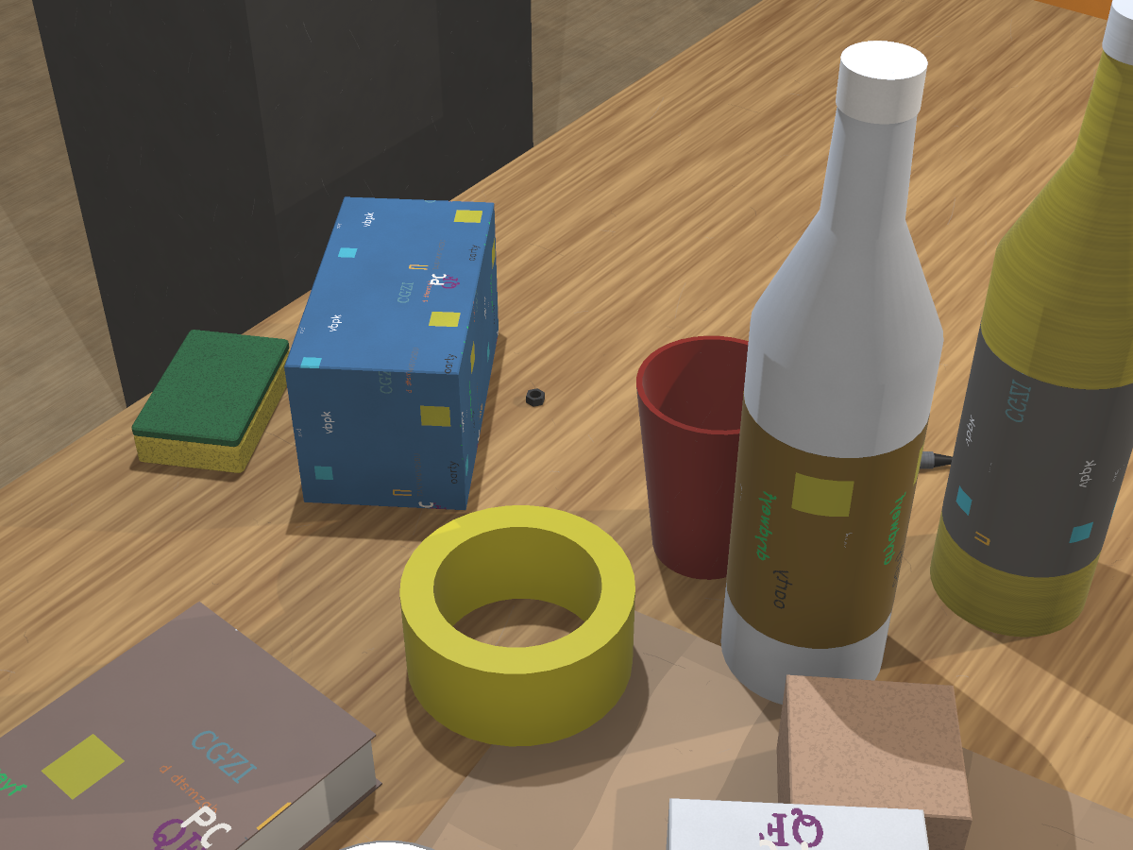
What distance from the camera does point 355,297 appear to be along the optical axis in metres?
0.799

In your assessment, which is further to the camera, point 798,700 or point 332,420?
point 332,420

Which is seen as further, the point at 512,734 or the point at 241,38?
the point at 241,38

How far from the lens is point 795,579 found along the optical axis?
654mm

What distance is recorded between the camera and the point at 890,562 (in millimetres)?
660

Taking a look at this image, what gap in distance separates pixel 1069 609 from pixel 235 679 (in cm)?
38.8

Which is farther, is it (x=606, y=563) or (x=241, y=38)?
(x=241, y=38)

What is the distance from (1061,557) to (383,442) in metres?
0.331

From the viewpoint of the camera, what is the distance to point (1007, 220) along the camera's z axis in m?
1.026

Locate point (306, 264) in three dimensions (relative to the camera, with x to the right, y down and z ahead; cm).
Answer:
(-30.2, -18.6, 179.5)

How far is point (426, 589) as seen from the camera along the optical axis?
0.694 meters

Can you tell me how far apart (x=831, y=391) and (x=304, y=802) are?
0.887 ft

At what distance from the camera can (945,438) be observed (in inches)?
33.54

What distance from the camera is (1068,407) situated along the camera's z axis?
2.132ft

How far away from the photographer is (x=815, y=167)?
107.9 cm

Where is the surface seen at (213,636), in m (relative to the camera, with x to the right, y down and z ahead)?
(-0.158, 0.095, 0.693)

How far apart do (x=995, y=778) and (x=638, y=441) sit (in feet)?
0.892
